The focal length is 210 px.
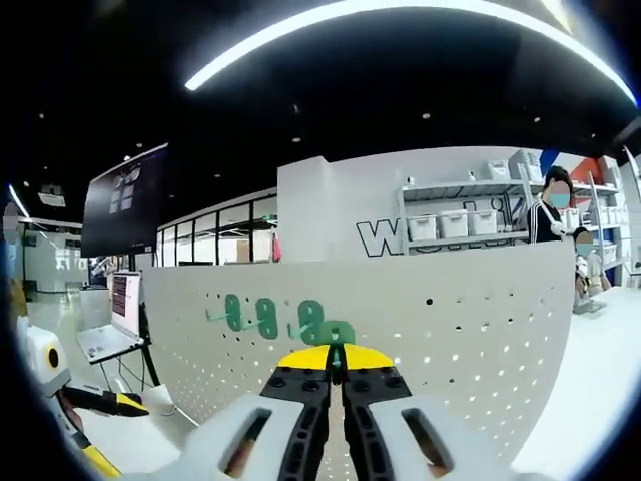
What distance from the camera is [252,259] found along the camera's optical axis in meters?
3.81

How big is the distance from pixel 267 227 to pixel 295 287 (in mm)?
3735

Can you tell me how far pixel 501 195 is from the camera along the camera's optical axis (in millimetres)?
2038

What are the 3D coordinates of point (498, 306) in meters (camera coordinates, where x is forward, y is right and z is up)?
(0.132, 0.139, -0.050)

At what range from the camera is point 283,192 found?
115.12 inches

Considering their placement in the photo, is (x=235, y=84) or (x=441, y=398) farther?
(x=235, y=84)

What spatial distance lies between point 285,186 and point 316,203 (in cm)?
58.0

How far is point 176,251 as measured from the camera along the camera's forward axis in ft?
15.17

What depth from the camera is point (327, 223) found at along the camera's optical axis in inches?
106.19

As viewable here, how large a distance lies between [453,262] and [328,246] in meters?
2.54

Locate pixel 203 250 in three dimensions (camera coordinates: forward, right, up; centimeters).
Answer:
(437.7, -305.8, -9.3)

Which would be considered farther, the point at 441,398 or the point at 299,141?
the point at 299,141

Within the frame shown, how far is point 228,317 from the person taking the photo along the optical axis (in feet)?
0.73

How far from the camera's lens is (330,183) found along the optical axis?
9.346 feet

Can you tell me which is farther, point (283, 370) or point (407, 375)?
point (407, 375)

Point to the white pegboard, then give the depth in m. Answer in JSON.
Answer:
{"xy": [471, 331], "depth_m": 0.139}

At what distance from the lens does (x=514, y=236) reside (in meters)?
1.70

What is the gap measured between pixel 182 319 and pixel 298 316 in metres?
0.23
